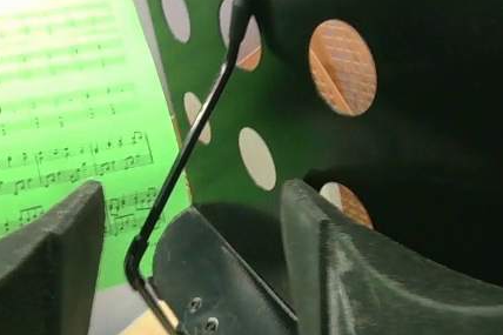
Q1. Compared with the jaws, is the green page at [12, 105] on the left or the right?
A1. left

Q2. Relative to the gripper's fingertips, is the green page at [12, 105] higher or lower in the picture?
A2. higher

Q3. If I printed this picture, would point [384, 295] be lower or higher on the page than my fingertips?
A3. lower

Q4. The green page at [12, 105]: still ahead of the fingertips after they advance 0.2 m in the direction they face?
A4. no

